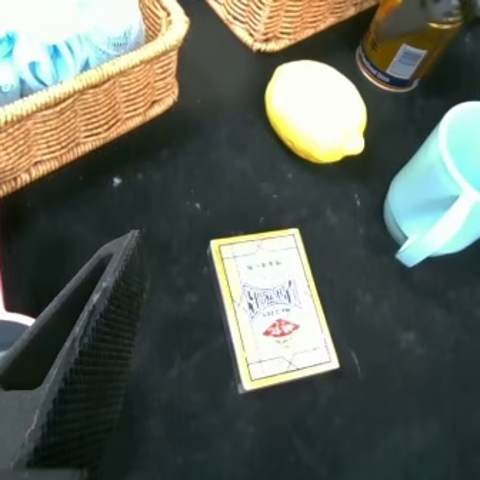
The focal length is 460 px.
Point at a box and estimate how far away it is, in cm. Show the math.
Location: (273, 310)
Edge pixels: (260, 233), (290, 380)
Apparent size = √((290 − 260)² + (380 − 233)²) = 150 px
True size ≈ 9.7 cm
Distance = focal length × true size / apparent size = 460 × 9.7 / 150 = 29.7 cm
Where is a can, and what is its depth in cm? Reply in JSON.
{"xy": [405, 53], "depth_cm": 38.7}
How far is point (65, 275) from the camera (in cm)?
28.4
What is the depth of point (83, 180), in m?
0.312
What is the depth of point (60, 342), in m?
0.081
